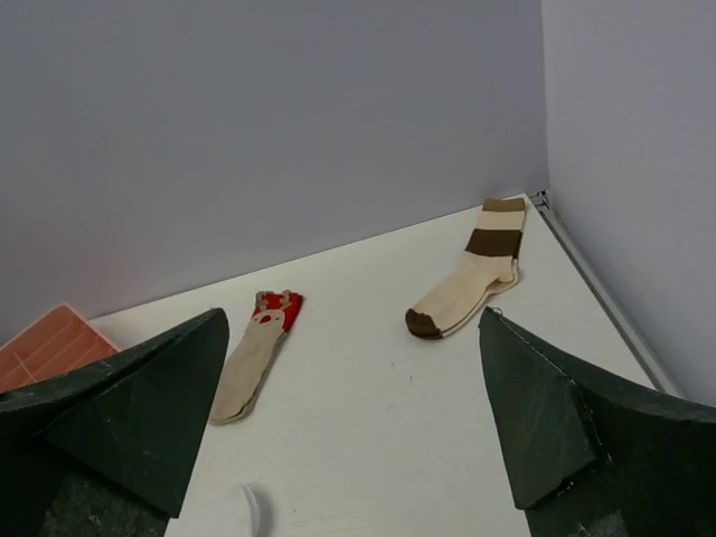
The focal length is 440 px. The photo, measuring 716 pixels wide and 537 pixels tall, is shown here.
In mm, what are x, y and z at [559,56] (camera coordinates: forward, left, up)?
(586, -259, 282)

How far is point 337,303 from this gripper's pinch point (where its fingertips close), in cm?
58.3

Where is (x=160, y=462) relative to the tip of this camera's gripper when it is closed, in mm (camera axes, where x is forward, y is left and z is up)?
(-47, 43, -28)

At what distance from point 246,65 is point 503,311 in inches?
19.65

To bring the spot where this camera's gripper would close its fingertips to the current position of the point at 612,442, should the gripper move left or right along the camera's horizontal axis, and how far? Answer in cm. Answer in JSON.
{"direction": "right", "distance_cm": 4.3}

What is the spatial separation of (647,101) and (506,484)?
16.15 inches

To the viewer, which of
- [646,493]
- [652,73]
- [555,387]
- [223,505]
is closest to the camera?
[646,493]

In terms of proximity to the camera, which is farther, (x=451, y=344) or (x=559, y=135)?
(x=559, y=135)

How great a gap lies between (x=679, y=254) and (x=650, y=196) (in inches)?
2.65

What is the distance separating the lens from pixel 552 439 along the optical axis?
89 mm

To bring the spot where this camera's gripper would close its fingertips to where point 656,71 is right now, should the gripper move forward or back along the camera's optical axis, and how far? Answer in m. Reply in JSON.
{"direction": "forward", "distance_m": 0.243}

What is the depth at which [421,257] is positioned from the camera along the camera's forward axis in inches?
29.51

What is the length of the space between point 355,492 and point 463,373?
0.645 ft

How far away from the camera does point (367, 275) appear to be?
75.5 cm

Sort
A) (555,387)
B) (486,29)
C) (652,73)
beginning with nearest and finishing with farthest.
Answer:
(555,387), (652,73), (486,29)

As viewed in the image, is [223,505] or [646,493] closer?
[646,493]

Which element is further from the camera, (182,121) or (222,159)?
(222,159)

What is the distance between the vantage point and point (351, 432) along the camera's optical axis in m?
0.555

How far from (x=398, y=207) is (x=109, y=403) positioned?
733 millimetres

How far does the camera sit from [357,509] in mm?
486

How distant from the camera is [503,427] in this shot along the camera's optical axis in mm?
121

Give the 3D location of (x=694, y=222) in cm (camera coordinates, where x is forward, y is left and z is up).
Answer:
(39.9, -30.0, 4.1)

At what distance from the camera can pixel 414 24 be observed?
23.35 inches

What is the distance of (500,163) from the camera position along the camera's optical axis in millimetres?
753

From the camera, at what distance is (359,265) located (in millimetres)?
781

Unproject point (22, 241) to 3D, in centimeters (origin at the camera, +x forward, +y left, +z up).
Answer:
(77.9, 61.7, 4.5)

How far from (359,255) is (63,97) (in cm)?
50.6
